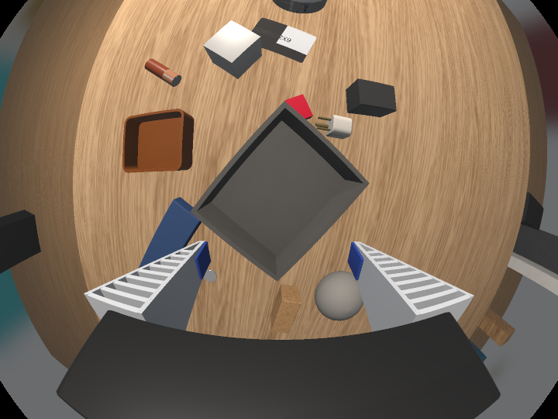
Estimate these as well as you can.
Query: If you stretched a string from the plug at <336, 126> straight to the bin at <280, 192>, how long would it be (inches)? Answer in a sentence.
Result: A straight line from the plug at <336, 126> to the bin at <280, 192> would be 4.1 in long.
Query: If you stretched a string from the box at <285, 309> straight to the tray at <158, 141>, how long would it be (inches)? Answer in a sentence.
Result: A straight line from the box at <285, 309> to the tray at <158, 141> would be 11.0 in long.
Query: If you stretched a string from the coin at <210, 275> straight to the point at <187, 29>, how long would it be (inches)? Answer in a sentence.
Result: A straight line from the coin at <210, 275> to the point at <187, 29> would be 14.7 in long.
Query: If you stretched a string from the block at <300, 105> straight to the point at <251, 266>, how long would it be (inches)? Answer in a sentence.
Result: A straight line from the block at <300, 105> to the point at <251, 266> would be 8.6 in long.
Query: If you stretched a string from the ball at <338, 296> straight to the point at <435, 202>, how long would it be (inches)? Answer in a sentence.
Result: A straight line from the ball at <338, 296> to the point at <435, 202> would be 8.9 in long.
Query: If you stretched a string from the point at <232, 325> straight to the point at <210, 298>, how long would it be (inches)? Answer in a sentence.
Result: A straight line from the point at <232, 325> to the point at <210, 298> would be 2.5 in long.
Query: what is the distance from camera to the coin at <210, 275> minus the distance to the ball at <338, 296>
In inches, please. Answer in a sentence.
Result: The difference in camera distance, the coin at <210, 275> minus the ball at <338, 296>, is 2.0 in.
Query: How far does the box at <285, 309> lie from the point of view of this shot (inches)? Answer in a sentence.
Result: From the viewpoint of this photo, the box at <285, 309> is 9.6 in away.
